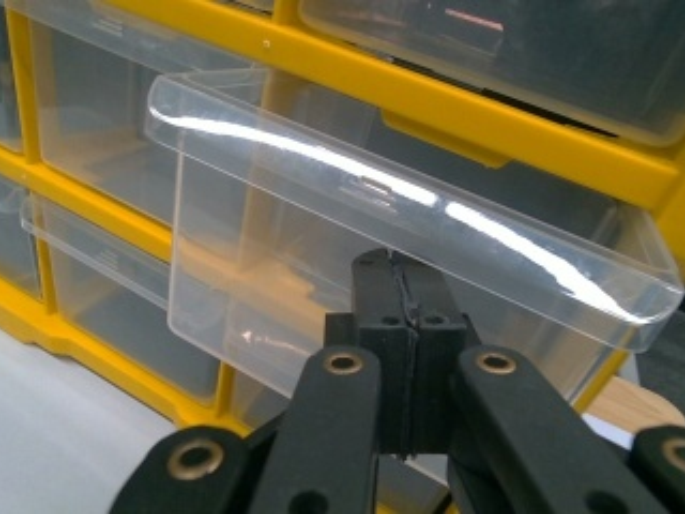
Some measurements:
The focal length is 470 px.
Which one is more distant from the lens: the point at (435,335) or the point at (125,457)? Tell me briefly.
Probably the point at (125,457).
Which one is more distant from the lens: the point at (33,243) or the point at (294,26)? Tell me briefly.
Probably the point at (33,243).
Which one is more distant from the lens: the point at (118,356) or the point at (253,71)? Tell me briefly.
Probably the point at (118,356).
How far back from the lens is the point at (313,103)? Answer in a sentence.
It's roughly 5.9 inches from the lens.
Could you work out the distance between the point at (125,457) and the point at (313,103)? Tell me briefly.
Roughly 8.1 inches.
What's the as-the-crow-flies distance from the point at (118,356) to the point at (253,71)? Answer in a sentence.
It comes to 7.3 inches.
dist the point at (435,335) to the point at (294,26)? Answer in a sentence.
I get 4.4 inches.
